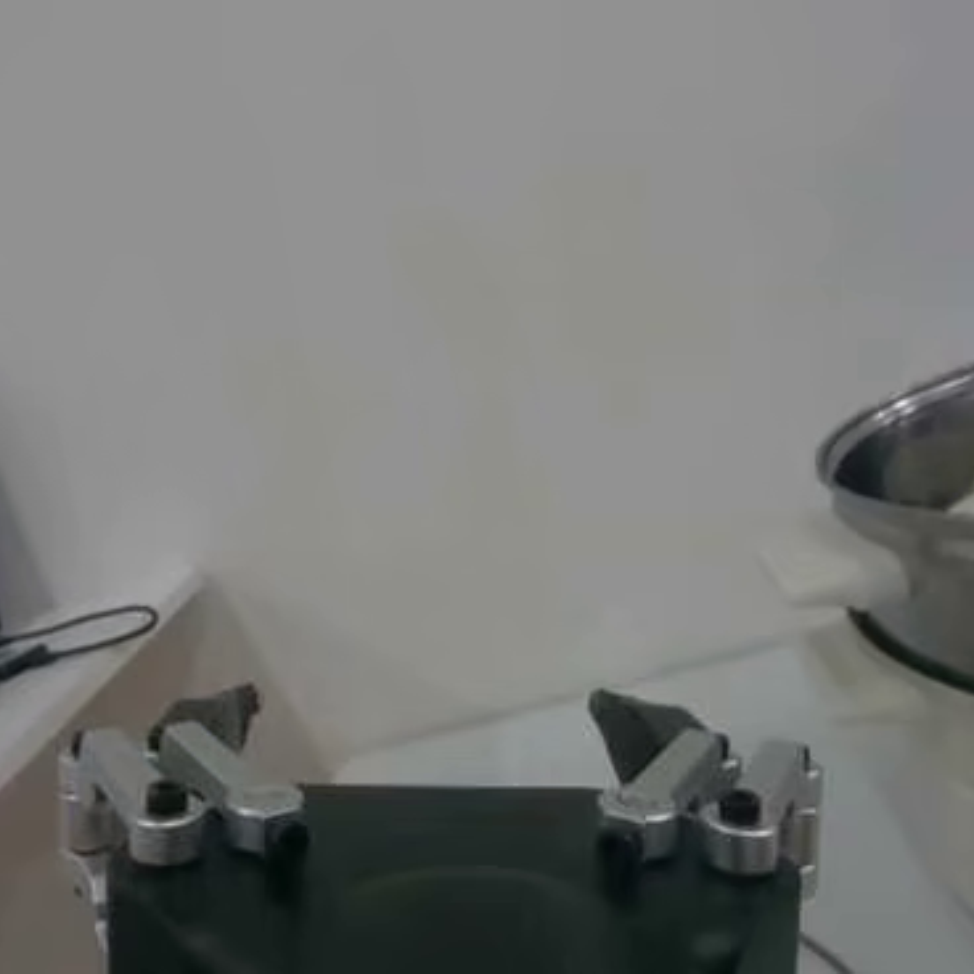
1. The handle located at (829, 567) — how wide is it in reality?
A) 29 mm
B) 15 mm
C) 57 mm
C) 57 mm
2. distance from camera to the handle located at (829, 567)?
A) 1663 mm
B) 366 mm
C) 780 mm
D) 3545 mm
B) 366 mm
